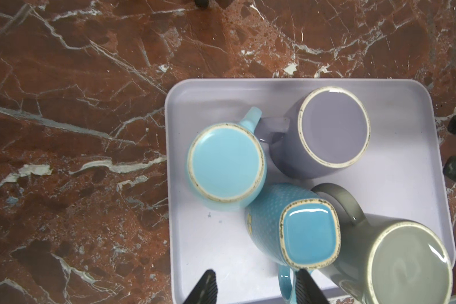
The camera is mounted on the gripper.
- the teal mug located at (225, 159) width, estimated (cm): 5.8
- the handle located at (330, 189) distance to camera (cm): 19.4
